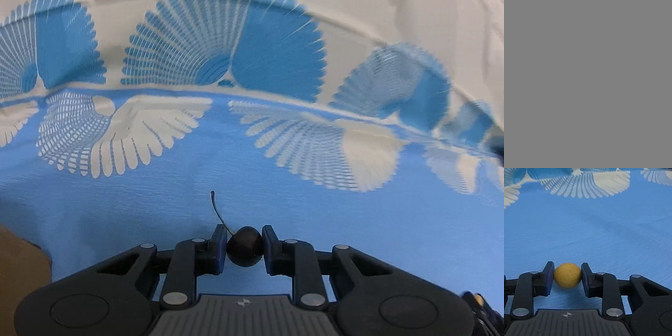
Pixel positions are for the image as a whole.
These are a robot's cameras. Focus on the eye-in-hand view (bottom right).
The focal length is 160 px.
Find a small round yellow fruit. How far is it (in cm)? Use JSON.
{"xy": [567, 275], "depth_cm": 12.7}
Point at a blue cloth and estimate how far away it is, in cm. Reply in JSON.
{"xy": [590, 234], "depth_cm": 23.0}
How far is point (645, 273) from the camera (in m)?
0.170
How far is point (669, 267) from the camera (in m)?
0.172
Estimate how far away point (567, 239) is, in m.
0.225
